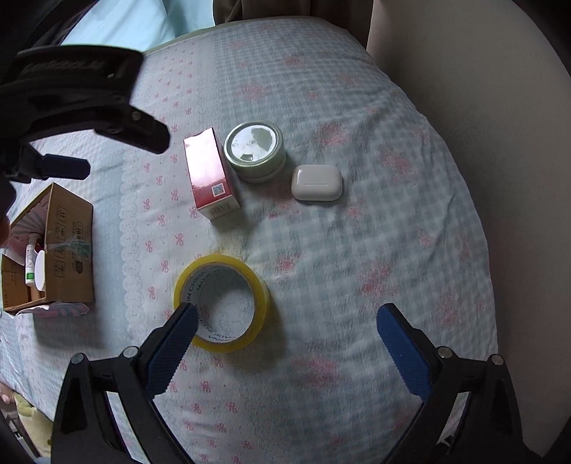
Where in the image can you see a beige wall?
[500,107]

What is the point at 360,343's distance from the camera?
0.207m

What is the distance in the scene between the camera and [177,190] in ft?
0.845

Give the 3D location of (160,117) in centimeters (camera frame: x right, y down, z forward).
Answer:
(-21.3, -21.7, 28.2)

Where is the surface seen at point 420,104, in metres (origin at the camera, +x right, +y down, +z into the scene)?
(0.362, -0.374, 0.412)

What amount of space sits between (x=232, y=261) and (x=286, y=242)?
66 millimetres

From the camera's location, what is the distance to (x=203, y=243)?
243 millimetres

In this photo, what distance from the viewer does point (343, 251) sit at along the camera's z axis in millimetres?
233

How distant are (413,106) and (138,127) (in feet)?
1.449

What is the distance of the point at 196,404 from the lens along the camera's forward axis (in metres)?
0.196

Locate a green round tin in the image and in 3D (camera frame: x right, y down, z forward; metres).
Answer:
(256, 151), at (-0.032, -0.102, 0.223)

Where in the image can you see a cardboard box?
(54, 250)

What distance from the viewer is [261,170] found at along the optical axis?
0.229 meters

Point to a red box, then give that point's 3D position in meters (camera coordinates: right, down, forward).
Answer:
[211, 174], at (-0.080, -0.076, 0.219)

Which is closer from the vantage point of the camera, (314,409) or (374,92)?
(314,409)

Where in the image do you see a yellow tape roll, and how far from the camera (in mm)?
(222,302), 229 mm

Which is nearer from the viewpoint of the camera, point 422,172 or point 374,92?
point 422,172

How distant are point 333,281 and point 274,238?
3.14 inches

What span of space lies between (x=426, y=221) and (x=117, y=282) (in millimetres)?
423

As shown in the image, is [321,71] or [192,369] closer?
[192,369]

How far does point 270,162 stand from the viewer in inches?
8.83

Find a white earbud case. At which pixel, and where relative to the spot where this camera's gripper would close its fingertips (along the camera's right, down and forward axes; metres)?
(317,182), offset (0.035, -0.105, 0.107)

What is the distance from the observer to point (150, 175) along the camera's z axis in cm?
26.3
